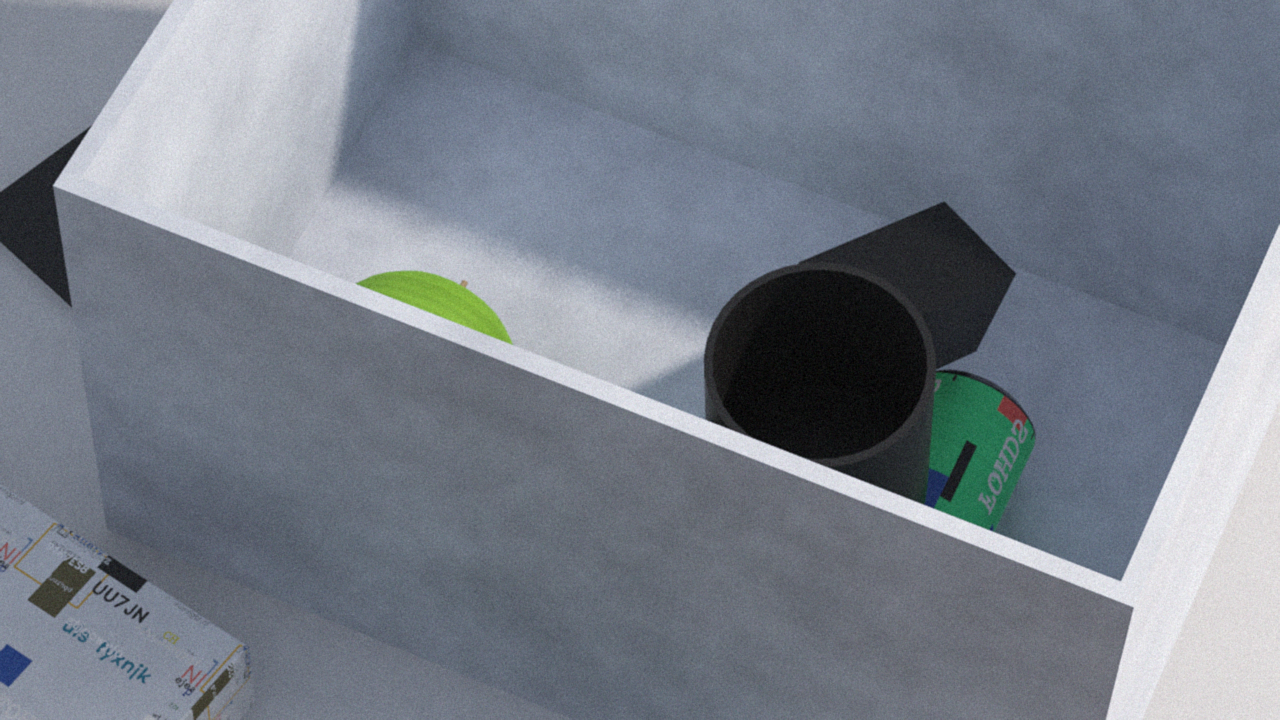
* **the surface at (911, 170) camera range:** 1.6 m
* **depth reading for the surface at (1278, 182):** 1.5 m
* **the surface at (911, 170) ↔ the surface at (563, 553) distance:** 0.3 m
* **the surface at (1016, 131) z distance from camera:** 1.6 m
